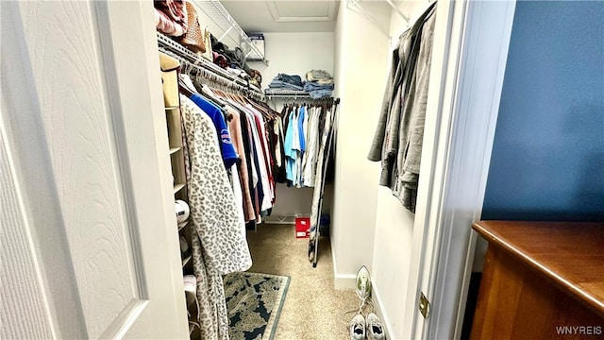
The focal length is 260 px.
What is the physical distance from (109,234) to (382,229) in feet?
4.88

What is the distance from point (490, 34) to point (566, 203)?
40 cm

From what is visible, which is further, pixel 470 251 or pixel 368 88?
pixel 368 88

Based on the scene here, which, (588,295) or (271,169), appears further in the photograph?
(271,169)

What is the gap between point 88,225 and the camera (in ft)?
1.21

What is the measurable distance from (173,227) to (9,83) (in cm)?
46

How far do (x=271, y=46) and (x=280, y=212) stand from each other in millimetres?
1903

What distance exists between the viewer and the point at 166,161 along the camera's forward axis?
2.12 feet

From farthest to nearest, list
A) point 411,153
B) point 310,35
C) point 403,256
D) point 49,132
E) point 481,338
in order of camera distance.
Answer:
1. point 310,35
2. point 403,256
3. point 411,153
4. point 481,338
5. point 49,132

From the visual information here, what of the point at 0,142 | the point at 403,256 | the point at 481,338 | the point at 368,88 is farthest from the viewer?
the point at 368,88

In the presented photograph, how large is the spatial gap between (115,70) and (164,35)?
798 millimetres

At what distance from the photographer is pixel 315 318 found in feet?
5.47

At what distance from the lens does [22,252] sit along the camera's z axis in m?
0.28

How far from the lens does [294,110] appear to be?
2.44 m

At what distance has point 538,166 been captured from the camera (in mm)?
540

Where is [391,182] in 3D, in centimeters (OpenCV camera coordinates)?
(39, 6, 112)

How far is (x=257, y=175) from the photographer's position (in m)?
1.50

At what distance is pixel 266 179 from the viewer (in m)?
1.63

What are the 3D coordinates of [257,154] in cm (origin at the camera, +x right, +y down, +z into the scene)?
(-27, -9, 154)

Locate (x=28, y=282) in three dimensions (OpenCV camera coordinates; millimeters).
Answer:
(-306, 126, 287)

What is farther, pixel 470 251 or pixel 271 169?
pixel 271 169

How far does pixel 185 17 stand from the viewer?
1173mm

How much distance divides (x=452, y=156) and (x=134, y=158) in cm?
62
